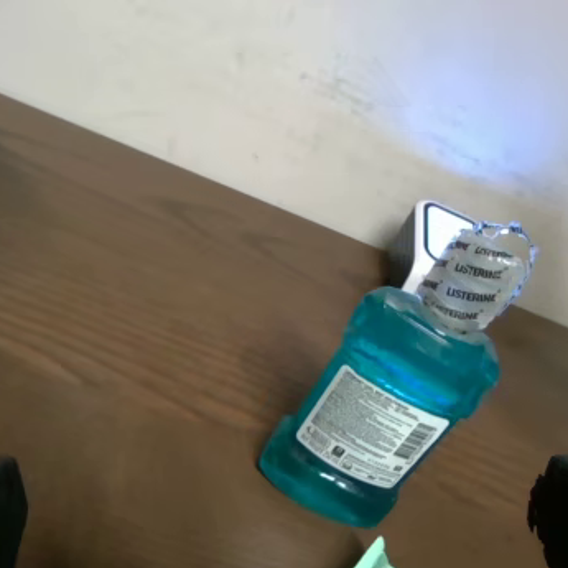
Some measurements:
Input: What advance is still needed to bring the fingertips level with the mouthwash bottle?
Output: 13.2 centimetres along the approach axis.
Input: The mouthwash bottle — left of the gripper or not?
Output: No
